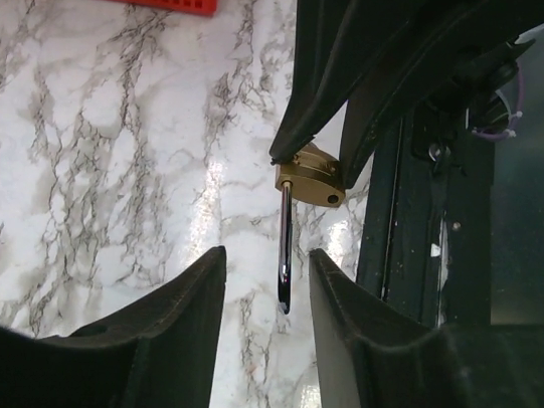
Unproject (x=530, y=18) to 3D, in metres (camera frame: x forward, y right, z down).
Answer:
(0.100, 0.068, -0.048)

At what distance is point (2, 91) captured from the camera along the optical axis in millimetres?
463

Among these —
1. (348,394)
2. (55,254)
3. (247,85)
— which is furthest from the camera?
(247,85)

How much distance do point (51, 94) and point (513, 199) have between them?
0.585 metres

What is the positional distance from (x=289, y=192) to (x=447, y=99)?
422mm

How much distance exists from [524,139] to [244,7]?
16.99 inches

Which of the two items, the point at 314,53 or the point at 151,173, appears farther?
the point at 151,173

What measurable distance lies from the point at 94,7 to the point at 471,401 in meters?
0.614

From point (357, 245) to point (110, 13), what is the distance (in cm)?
43.7

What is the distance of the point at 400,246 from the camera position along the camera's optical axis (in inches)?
17.98

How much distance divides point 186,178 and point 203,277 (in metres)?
0.345

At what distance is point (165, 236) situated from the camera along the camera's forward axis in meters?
0.426

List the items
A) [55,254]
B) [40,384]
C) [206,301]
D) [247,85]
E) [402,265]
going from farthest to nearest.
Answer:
[247,85], [402,265], [55,254], [206,301], [40,384]

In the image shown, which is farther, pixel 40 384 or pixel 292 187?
pixel 292 187

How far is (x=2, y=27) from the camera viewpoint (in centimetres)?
49.3

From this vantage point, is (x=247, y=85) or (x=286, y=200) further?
(x=247, y=85)

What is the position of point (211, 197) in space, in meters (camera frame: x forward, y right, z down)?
(0.448, -0.068, -0.007)

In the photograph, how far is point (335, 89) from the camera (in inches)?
5.31

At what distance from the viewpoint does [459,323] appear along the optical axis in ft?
1.406

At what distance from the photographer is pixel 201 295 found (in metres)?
0.117

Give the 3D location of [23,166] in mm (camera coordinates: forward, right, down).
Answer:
(434, -271, -41)

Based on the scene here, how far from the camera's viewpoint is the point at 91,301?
393 mm

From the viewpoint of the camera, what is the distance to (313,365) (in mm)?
398
